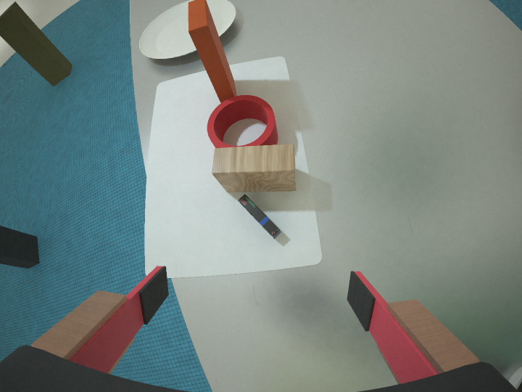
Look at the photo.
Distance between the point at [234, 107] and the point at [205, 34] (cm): 13.2
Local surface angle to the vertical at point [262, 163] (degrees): 90
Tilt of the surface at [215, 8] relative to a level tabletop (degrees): 29
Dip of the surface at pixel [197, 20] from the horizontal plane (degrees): 0
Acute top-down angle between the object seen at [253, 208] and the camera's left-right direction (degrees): 47
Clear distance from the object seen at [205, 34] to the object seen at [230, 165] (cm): 9.9
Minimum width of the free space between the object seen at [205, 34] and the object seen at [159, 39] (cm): 9.5
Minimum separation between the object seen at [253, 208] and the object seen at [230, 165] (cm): 0.9
